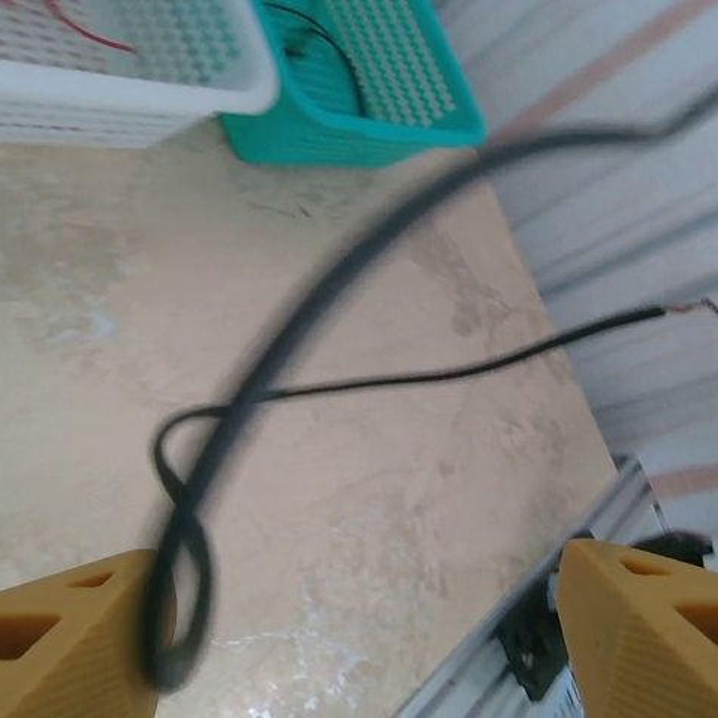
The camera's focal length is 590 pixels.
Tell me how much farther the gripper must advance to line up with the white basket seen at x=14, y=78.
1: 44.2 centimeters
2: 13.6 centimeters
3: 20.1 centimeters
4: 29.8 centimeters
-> 3
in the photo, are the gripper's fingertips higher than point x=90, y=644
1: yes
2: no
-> 1
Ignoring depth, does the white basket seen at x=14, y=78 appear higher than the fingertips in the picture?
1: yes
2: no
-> 1
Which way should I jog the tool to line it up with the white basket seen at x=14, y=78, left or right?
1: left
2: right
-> 1
